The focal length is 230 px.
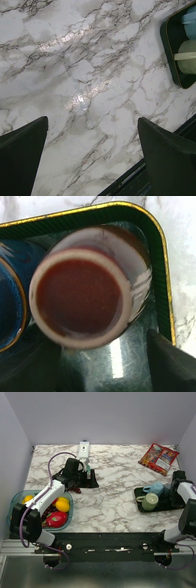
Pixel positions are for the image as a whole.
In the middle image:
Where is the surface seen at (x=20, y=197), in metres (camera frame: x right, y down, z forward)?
(-0.057, -0.071, 0.172)

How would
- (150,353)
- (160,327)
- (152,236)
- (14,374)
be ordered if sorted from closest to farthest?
(14,374)
(150,353)
(152,236)
(160,327)

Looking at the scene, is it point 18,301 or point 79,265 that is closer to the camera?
point 79,265

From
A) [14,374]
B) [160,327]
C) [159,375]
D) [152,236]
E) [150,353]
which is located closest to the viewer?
[14,374]

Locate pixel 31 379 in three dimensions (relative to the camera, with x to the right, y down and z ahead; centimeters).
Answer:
(-2.7, 3.5, 9.1)

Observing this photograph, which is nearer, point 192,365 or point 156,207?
point 192,365

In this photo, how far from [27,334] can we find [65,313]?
97 millimetres

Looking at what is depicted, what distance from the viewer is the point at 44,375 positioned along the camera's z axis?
10.9 cm

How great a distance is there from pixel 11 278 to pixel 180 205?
4.76 inches

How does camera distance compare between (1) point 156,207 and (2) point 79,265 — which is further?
(1) point 156,207

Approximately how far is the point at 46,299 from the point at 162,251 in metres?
0.088

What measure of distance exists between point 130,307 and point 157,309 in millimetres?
91

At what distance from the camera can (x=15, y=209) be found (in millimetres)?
175

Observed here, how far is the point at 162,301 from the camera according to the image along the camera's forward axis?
161mm

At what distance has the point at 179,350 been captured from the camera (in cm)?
10.0

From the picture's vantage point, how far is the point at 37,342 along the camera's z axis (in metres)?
0.120

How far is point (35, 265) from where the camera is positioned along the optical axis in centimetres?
14.1

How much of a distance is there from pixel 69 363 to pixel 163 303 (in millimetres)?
99

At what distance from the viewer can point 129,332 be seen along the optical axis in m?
0.184

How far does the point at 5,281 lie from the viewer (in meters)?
0.114

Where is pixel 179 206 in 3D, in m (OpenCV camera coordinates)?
(0.057, -0.061, 0.156)

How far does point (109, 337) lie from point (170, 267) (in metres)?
0.099

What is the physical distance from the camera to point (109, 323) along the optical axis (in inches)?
3.52
